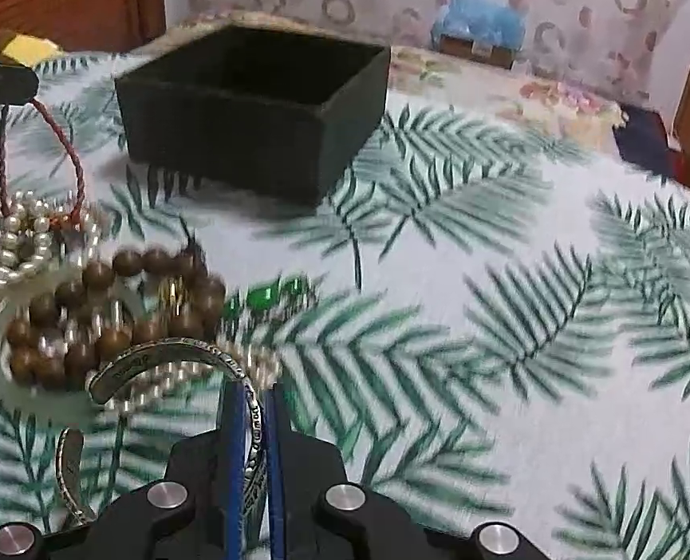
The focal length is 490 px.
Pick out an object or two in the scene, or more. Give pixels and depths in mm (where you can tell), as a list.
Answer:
- black box [250,112]: 225 mm
- silver cuff bangle [179,350]
- pearl strand [19,243]

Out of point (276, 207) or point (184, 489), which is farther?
point (276, 207)

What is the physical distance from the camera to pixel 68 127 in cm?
31.0

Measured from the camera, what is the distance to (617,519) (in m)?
0.145

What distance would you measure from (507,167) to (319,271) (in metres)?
0.166

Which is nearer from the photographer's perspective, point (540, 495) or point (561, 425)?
point (540, 495)

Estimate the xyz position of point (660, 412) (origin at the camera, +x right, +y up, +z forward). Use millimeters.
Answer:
(143, -57, 180)

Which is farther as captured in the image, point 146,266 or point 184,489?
point 146,266

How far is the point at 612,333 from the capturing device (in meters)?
0.211

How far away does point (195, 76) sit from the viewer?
30.8cm

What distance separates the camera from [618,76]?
1750 millimetres

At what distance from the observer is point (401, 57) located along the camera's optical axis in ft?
4.192

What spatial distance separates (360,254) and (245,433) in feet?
0.469

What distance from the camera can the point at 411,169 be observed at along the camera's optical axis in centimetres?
29.3

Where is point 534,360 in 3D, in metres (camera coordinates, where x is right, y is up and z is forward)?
(0.081, -0.033, 0.195)

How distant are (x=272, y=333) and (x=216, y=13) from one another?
154.3cm

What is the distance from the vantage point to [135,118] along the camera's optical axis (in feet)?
0.829

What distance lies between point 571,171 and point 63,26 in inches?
47.29
